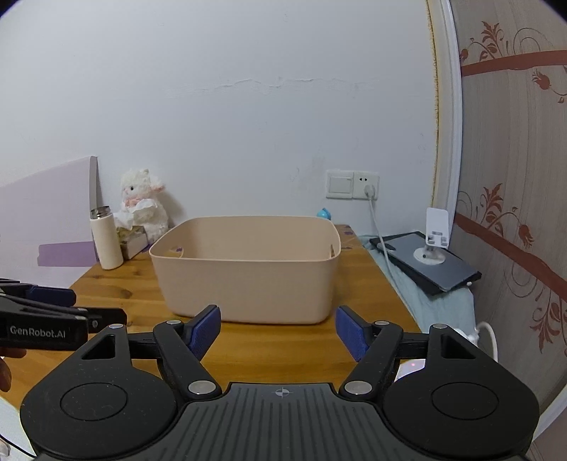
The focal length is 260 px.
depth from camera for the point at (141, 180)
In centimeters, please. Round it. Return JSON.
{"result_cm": 69}
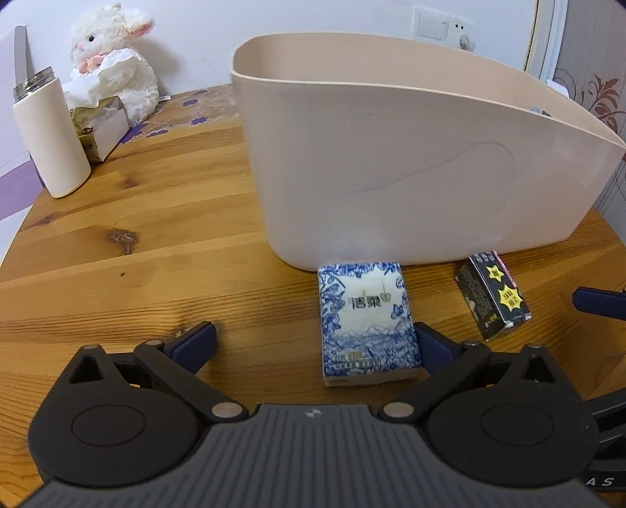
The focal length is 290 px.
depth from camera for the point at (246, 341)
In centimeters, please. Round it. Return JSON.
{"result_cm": 15}
